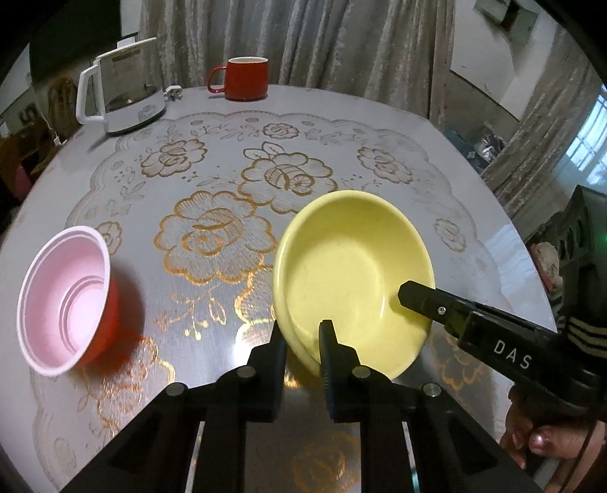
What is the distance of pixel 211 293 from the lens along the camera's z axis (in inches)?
6.77

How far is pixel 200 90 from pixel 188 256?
465 millimetres

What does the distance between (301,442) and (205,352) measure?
0.308 feet

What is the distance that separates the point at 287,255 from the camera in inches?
4.65

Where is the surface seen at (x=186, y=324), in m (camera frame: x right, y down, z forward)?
(-0.087, 0.045, 0.155)

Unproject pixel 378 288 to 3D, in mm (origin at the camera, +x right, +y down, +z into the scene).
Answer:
(58, 18, 171)

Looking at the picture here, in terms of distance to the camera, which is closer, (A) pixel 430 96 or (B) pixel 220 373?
(B) pixel 220 373

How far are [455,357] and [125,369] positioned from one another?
0.940ft

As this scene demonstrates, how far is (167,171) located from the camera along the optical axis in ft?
0.766

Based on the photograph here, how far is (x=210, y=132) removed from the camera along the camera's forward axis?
0.944 feet

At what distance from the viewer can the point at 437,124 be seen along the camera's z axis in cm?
120.1

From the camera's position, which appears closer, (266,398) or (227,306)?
(266,398)

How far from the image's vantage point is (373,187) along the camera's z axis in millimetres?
276

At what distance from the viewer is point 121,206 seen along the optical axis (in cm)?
19.7

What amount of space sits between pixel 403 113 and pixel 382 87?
105.4cm

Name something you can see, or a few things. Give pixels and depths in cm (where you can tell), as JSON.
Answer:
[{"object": "white-and-glass kettle", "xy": [121, 95]}, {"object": "plug", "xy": [174, 92], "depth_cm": 34.3}, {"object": "red bowl", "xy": [65, 299]}, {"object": "yellow bowl", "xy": [353, 265], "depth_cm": 17.0}, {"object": "red mug", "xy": [244, 79], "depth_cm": 32.5}]

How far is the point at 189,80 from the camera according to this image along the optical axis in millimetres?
1058

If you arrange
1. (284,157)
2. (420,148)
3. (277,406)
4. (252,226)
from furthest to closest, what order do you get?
(420,148), (284,157), (252,226), (277,406)
